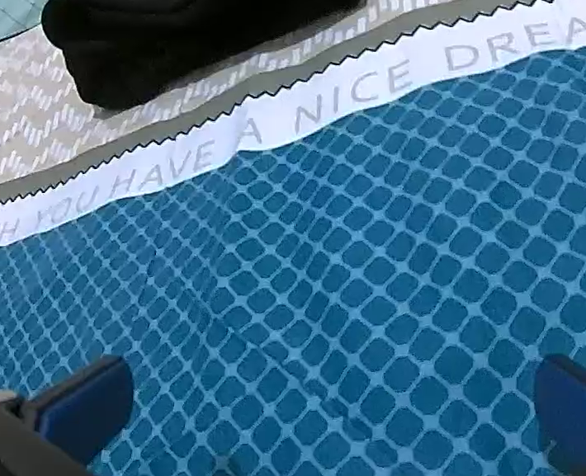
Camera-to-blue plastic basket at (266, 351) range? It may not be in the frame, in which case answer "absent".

absent

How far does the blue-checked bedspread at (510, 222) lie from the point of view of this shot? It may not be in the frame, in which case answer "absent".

19.7 cm

